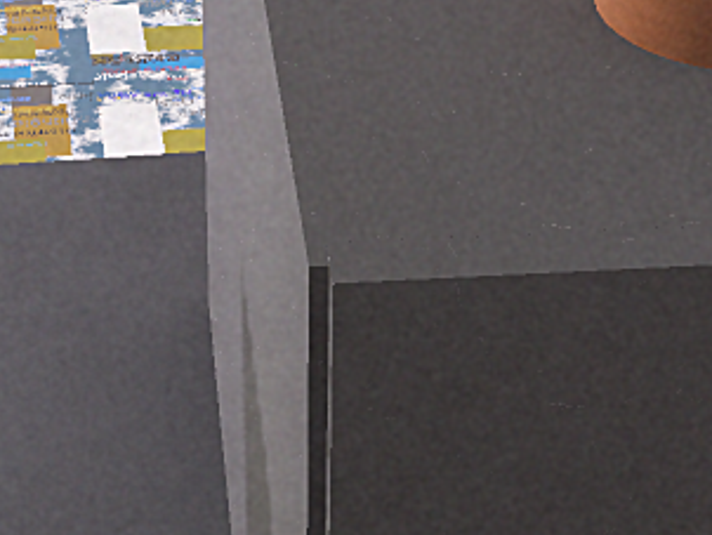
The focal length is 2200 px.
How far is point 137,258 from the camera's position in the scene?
896 mm

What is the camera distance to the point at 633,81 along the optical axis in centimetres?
43.5

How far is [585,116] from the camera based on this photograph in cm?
42.3

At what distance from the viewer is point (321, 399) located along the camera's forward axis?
39.4 centimetres

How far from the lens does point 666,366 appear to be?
0.391m

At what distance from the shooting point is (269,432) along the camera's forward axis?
0.511 metres
